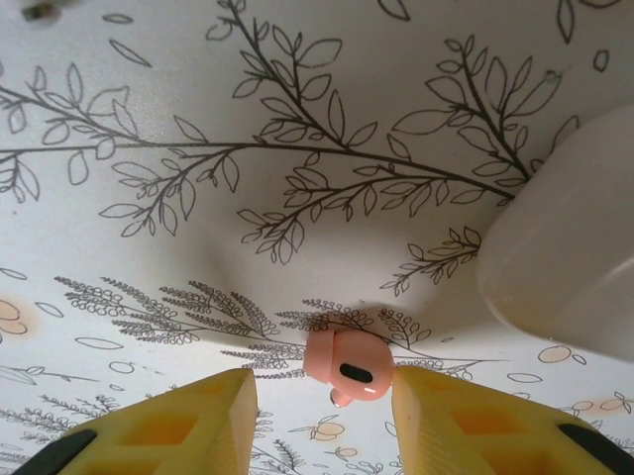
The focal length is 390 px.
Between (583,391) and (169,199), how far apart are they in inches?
5.07

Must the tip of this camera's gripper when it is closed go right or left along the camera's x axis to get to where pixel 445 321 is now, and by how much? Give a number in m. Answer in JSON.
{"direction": "right", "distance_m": 0.029}

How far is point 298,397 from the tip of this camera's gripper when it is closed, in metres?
0.028

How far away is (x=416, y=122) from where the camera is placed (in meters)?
0.062

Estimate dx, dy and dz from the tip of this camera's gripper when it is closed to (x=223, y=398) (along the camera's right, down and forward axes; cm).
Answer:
(-2.0, -0.4, -1.9)

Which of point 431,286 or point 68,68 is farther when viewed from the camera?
point 431,286

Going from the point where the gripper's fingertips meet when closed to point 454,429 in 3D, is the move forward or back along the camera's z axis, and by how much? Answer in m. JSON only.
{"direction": "back", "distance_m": 0.031}

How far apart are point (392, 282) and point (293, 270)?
2.2 centimetres

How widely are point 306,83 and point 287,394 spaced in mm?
91

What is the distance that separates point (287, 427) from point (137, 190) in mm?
97

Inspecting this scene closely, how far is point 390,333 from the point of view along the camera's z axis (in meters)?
0.097

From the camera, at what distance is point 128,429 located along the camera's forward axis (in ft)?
0.212

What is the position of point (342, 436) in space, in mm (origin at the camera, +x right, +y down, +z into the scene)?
(8, 70, 134)

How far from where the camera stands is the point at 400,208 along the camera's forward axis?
0.238 ft

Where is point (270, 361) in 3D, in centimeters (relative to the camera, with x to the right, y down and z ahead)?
(-1.3, 3.4, 10.4)

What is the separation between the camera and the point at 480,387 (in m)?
0.077

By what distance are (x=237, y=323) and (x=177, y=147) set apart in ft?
0.152

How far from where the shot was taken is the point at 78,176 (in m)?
0.068

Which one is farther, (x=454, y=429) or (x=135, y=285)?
(x=135, y=285)

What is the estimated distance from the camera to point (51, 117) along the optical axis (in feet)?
0.199

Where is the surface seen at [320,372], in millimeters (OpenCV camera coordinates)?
(0, 31, 90)

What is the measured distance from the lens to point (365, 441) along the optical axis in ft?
0.448

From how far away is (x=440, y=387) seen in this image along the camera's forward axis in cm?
7.8
